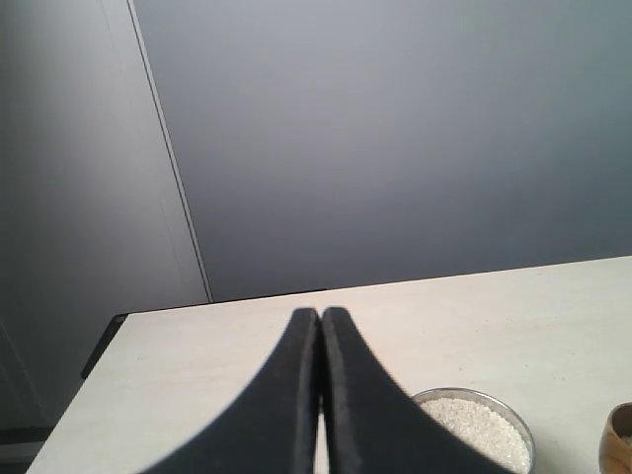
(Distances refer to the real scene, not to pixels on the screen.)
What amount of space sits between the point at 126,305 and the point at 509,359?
2.961ft

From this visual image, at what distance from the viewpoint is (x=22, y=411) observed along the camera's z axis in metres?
1.335

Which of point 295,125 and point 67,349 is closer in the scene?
point 295,125

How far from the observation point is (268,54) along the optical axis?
0.958 meters

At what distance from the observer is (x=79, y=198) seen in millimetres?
1083

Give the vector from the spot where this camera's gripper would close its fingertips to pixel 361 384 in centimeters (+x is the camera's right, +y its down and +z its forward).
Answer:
(0.6, -0.4, -3.8)

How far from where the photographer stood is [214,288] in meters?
1.184

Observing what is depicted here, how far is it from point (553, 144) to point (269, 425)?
1.085 meters

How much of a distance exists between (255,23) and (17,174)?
61.3cm

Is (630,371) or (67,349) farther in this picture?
(67,349)

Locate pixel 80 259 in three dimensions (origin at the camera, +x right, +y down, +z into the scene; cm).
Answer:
(-54.6, 10.3, 114.4)

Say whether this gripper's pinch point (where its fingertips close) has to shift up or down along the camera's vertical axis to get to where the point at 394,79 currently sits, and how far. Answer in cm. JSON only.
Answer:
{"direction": "up", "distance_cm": 30.2}

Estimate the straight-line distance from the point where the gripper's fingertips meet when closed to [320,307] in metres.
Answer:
0.730

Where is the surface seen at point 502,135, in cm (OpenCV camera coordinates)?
(38.8, -16.4, 101.0)

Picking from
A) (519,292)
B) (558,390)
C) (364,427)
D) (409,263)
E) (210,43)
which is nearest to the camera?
(364,427)

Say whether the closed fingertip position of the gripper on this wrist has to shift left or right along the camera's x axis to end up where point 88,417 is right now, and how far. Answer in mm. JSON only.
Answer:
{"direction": "left", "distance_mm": 309}

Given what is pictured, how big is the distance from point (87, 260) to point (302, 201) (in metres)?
0.525

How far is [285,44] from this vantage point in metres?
0.950

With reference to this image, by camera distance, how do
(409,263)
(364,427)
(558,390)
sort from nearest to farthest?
(364,427) → (558,390) → (409,263)

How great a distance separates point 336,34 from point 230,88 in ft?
0.772

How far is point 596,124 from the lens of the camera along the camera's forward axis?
39.25 inches

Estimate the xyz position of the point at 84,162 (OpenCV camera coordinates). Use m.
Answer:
(-0.493, -0.113, 1.050)

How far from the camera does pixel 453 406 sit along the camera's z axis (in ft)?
1.704

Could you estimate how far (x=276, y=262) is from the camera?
3.780ft

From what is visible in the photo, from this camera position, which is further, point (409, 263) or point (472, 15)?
point (409, 263)

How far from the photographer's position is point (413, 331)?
73.8cm

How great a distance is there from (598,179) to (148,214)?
98.3cm
